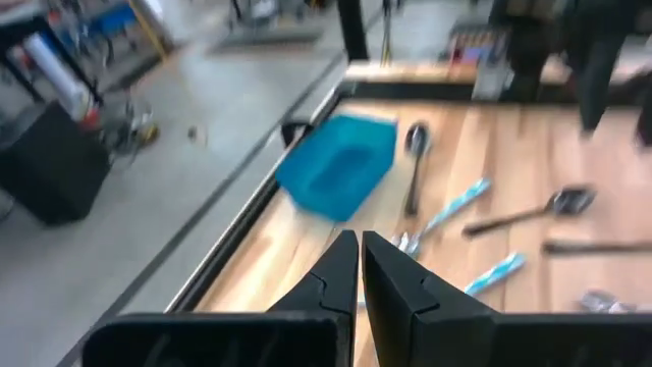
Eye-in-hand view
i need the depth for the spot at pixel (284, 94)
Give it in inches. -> Approximately 107.6 inches.
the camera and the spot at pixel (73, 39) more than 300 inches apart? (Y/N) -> N
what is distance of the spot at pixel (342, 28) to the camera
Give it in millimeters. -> It's 1878 millimeters away.
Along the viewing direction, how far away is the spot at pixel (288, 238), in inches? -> Maybe 19.3 inches.
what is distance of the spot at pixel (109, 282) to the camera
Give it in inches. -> 64.2 inches.
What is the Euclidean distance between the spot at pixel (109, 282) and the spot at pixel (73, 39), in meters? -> approx 2.585 meters
